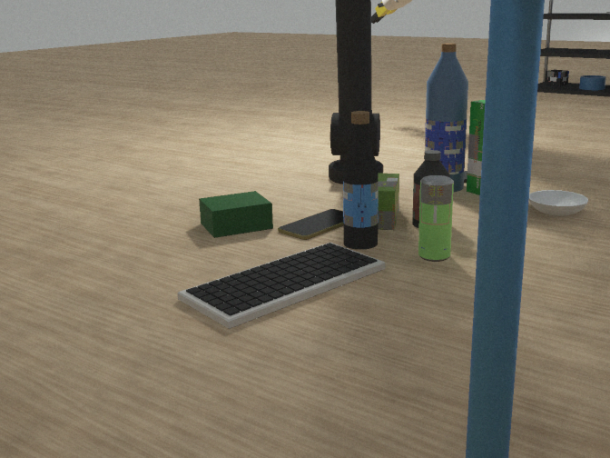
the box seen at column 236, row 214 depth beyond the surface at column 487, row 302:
87 centimeters
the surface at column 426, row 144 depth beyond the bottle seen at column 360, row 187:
36 centimeters
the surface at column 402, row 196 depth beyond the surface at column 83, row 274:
37 centimeters
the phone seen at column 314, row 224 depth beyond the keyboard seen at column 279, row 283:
28 centimeters
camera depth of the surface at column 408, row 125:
226 centimeters
